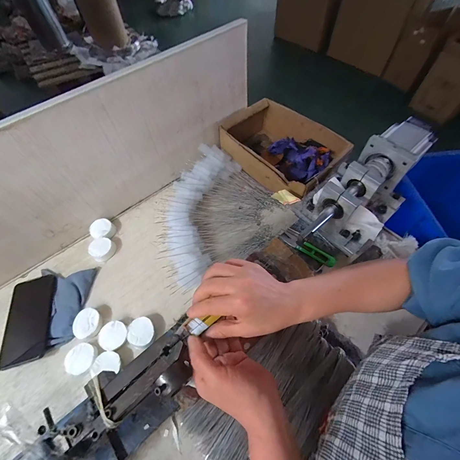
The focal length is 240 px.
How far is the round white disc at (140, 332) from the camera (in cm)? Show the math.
Edge pixels: (141, 316), (141, 348)
Real size across the view ≈ 5.7 cm
Size in pixels = 348 - 316 = 32 px
Depth = focal length · real size / size in pixels = 240 · 5.7 / 32 = 42.8 cm
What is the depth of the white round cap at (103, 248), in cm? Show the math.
Edge pixels: (87, 250), (116, 250)
Real size across the view ≈ 6.2 cm
Size in pixels = 116 - 87 = 29 px
Depth = focal length · real size / size in pixels = 240 · 6.2 / 29 = 51.3 cm
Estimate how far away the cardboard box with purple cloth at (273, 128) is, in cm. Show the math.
Edge pixels: (227, 117), (326, 176)
Real size across the view ≈ 29.5 cm
Size in pixels = √((326 - 227)² + (176 - 117)²) = 115 px
Depth = focal length · real size / size in pixels = 240 · 29.5 / 115 = 61.6 cm
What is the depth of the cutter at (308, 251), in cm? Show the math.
Edge pixels: (283, 232), (333, 265)
Real size across the view ≈ 11.8 cm
Size in pixels = √((333 - 283)² + (265 - 232)²) = 60 px
Depth = focal length · real size / size in pixels = 240 · 11.8 / 60 = 47.2 cm
